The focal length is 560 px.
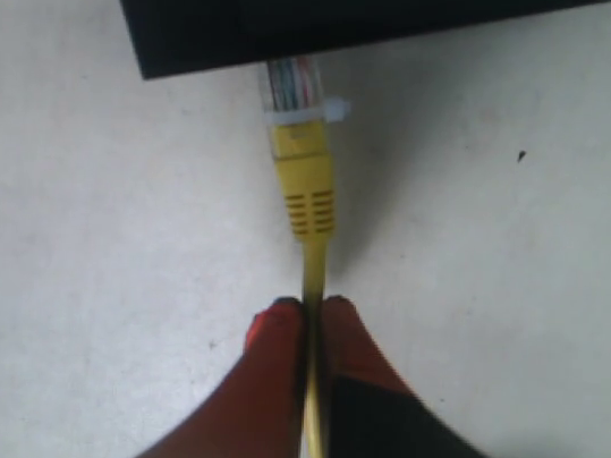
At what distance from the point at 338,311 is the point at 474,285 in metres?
0.05

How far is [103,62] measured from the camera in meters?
0.11

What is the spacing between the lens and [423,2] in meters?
0.08

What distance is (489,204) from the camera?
13.0 cm

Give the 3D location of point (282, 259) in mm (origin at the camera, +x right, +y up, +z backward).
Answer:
(-5, -7, -135)

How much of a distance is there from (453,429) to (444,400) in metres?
0.01

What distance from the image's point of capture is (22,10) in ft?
0.36

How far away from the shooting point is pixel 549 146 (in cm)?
12.3

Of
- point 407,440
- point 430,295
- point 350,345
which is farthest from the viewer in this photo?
point 430,295

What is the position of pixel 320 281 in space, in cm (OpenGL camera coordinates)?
(0.3, -1.1, -11.9)

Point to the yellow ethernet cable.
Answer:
(305, 185)

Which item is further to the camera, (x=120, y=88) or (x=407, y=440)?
(x=120, y=88)

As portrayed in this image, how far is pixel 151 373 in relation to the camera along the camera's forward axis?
15.0 centimetres

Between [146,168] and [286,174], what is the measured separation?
3.5cm

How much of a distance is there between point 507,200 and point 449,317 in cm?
3.4

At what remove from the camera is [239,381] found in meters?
0.08

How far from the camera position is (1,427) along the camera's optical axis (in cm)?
15.7

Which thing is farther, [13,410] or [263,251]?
[13,410]
